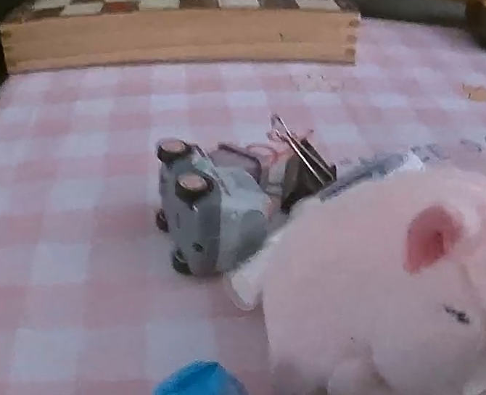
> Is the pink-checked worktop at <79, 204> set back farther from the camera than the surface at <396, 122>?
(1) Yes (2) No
(2) No
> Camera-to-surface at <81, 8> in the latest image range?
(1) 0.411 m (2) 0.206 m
(1) 0.411 m
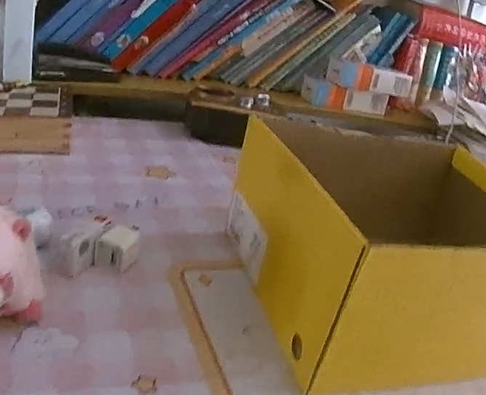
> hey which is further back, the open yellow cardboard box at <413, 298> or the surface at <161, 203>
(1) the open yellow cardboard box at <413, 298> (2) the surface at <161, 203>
(2) the surface at <161, 203>
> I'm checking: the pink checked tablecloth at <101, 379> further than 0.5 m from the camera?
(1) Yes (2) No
(2) No
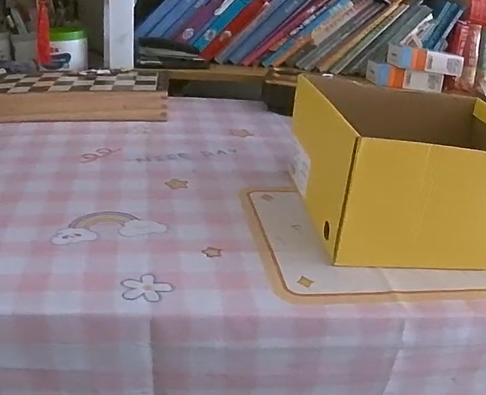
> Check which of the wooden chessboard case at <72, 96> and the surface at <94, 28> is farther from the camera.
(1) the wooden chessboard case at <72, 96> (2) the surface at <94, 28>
(2) the surface at <94, 28>
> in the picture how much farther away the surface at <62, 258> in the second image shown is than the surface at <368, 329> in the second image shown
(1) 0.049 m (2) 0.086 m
(2) 0.086 m
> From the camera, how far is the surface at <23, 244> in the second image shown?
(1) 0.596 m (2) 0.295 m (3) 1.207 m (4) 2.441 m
(2) 0.295 m
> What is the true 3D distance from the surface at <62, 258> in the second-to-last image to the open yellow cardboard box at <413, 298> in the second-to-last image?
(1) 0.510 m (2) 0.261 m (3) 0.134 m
(2) 0.261 m
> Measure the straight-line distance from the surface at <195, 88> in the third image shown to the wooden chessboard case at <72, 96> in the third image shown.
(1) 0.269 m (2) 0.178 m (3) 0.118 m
(1) 0.269 m
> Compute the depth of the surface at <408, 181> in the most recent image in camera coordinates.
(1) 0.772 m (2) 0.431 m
(2) 0.431 m
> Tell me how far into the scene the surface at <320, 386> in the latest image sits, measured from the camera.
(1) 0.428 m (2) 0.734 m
(1) 0.428 m
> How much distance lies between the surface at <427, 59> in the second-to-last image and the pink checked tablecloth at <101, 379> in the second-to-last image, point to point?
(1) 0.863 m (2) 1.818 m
(1) 0.863 m
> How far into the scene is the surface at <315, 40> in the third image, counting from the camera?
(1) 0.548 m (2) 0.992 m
(2) 0.992 m
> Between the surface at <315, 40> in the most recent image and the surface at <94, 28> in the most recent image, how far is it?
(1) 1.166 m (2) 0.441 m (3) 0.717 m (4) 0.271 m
(2) 0.441 m
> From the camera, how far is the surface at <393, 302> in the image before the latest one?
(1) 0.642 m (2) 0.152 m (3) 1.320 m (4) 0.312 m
(4) 0.312 m
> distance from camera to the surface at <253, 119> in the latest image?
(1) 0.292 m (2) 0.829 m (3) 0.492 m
(2) 0.829 m
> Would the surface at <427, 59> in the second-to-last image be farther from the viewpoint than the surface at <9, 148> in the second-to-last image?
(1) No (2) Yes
(2) Yes
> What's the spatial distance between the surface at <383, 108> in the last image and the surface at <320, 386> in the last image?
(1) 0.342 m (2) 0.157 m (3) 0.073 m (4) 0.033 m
(1) 0.342 m
